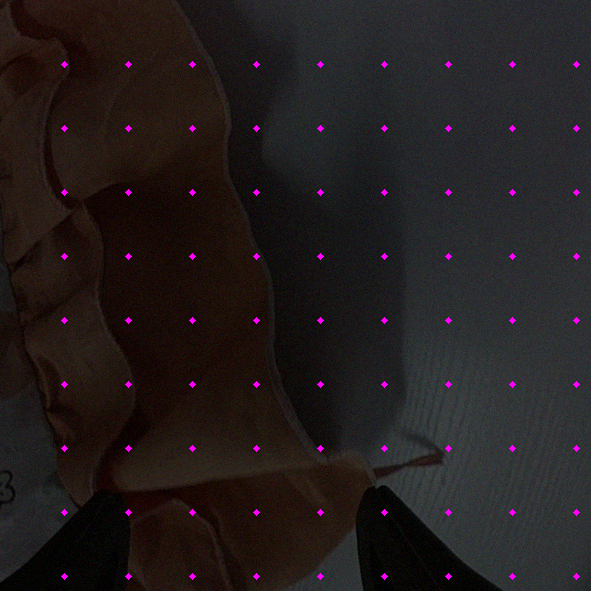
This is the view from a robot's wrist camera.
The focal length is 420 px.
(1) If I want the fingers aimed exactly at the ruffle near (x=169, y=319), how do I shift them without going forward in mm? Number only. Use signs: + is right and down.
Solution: (-31, +0)
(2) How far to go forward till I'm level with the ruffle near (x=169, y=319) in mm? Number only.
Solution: 95
